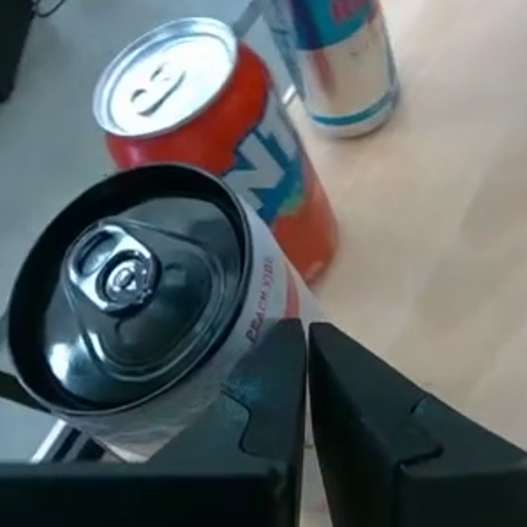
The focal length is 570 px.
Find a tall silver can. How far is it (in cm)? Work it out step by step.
Location: (155, 284)
Opposite edges: (32, 394), (253, 212)
Apparent size = √((253 − 32)² + (394 − 212)²) = 286 px
Physical size ≈ 5.5 cm
Depth = focal length × physical size / apparent size = 570 × 5.5 / 286 = 11.0 cm
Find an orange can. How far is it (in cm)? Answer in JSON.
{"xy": [187, 108], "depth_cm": 18.3}
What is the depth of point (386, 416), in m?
0.067
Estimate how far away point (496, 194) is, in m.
0.263
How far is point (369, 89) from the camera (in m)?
0.282
